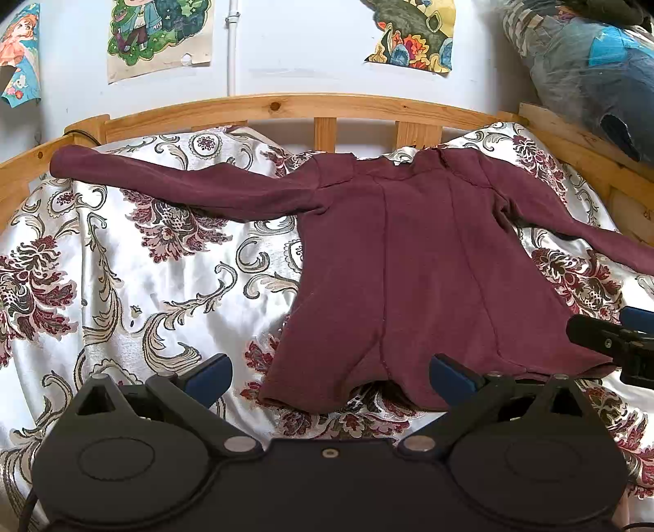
Kindly provide the distance between pixel <376, 66> and pixel <572, 159>. Measure in mm.

504

Would you say pixel <572, 159> sits under 900 mm away from the camera?

yes

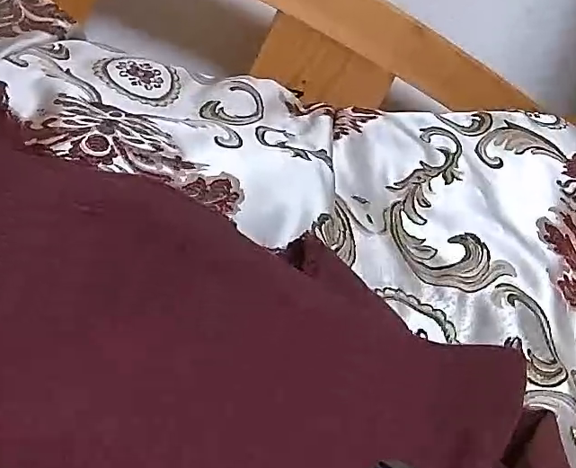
Kindly provide the distance between pixel <198, 402> and pixel <13, 339>. Measure in mm.

64

Would you say pixel <266, 130> sits under 900 mm away from the camera?

yes

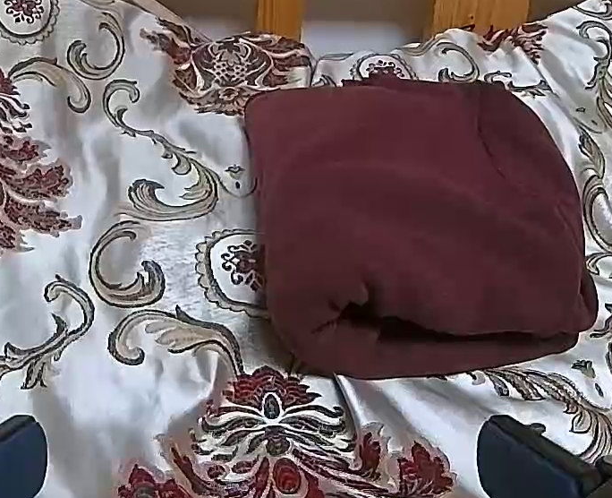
Kindly provide the distance between pixel <69, 175> and pixel <127, 152>. Measure in mm.

49

Would you say pixel <556, 97> sits under 900 mm away from the camera?

yes

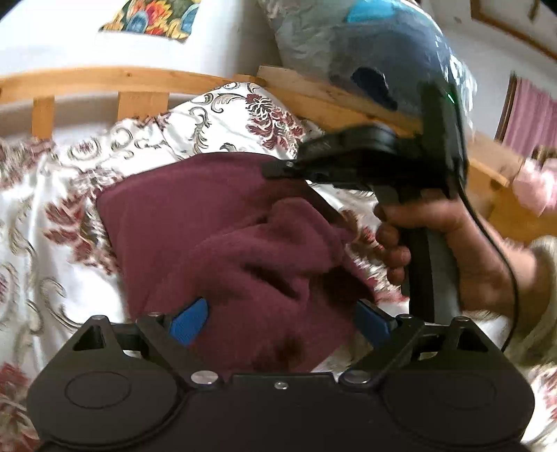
Kindly provide the distance between pixel <418, 131> and pixel <478, 169>. Measure in mm.

140

Would you say pixel <327, 154> sits under 80 mm away from the camera?

no

